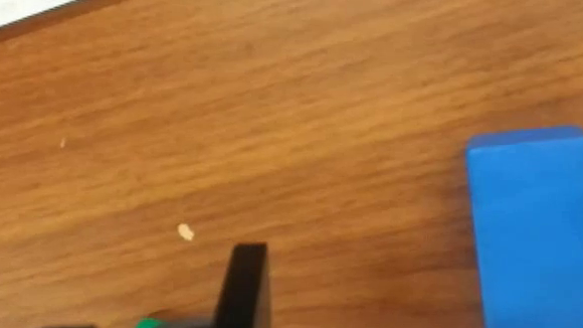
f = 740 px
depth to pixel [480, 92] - 8in
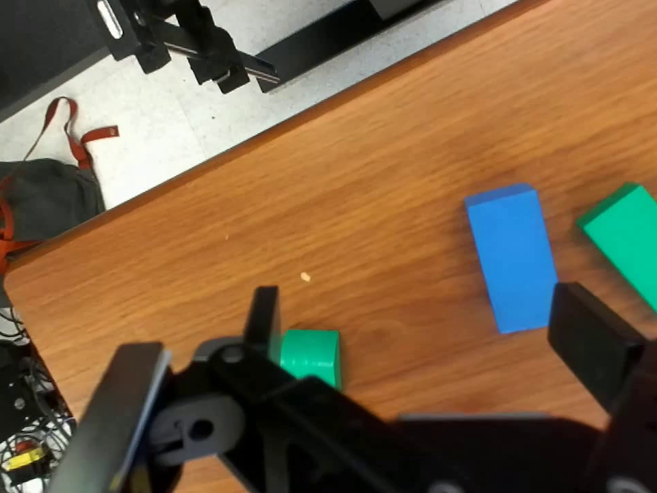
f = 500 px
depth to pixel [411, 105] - 9in
